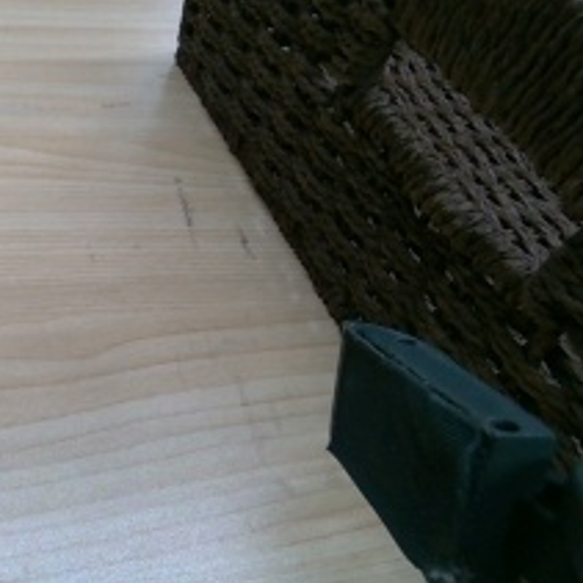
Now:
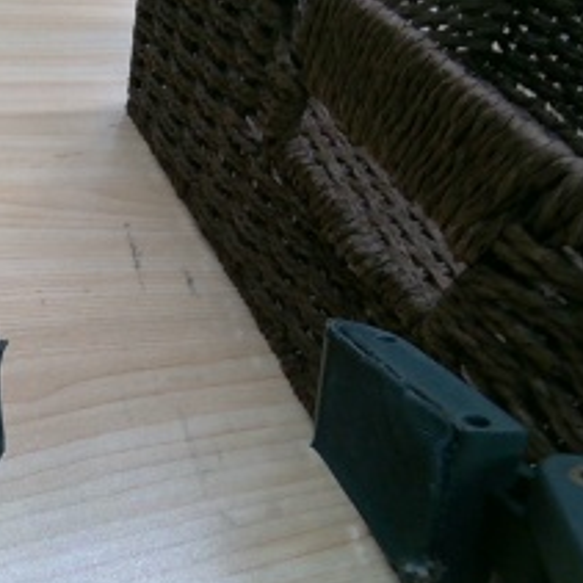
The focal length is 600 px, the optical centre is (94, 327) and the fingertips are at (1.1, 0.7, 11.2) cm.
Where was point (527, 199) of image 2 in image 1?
out of view
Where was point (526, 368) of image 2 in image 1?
out of view
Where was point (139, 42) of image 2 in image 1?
out of view
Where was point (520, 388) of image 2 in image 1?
out of view
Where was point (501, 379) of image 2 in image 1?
out of view
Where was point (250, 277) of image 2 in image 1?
[309, 238]
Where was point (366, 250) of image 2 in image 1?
[455, 208]
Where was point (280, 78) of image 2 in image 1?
[365, 20]
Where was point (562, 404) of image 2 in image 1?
out of view
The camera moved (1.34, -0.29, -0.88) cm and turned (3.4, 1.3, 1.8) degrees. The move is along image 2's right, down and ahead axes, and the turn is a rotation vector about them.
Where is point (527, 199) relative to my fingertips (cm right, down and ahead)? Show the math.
Same point in image 1: out of view, so can't triangulate
Depth by eye ≈ 11.7 cm
Right of the camera ≈ 8.6 cm
Down from the camera ≈ -2.5 cm
Offset = (right, down, depth) - fingertips = (8.6, -2.5, 11.7) - (1.1, 0.7, 11.2) = (7.5, -3.2, 0.5) cm
Would closing now pinch that exact spot? no
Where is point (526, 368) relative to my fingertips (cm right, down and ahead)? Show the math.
Same point in image 1: out of view, so can't triangulate
Depth by eye ≈ 12.6 cm
Right of the camera = (x - centre x) · depth / focal length = (526 - 94) · 12.6 / 600 = 9.1 cm
Down from the camera = (y - centre y) · depth / focal length = (368 - 327) · 12.6 / 600 = 0.9 cm
Offset = (right, down, depth) - fingertips = (9.1, 0.9, 12.6) - (1.1, 0.7, 11.2) = (8.0, 0.2, 1.4) cm
Would closing now pinch that exact spot? no
